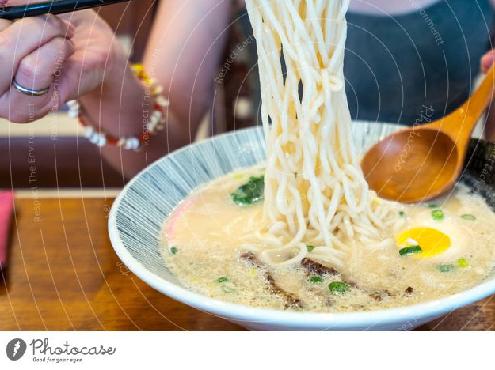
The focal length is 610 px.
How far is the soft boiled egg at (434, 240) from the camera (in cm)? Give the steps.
Edge pixels: (396, 241), (465, 241)
True size: about 4.0 cm
Size in the image = 465 - 396 = 69 px
Depth = focal length * true size / size in the image = 610 * 4.0 / 69 = 35.4 cm
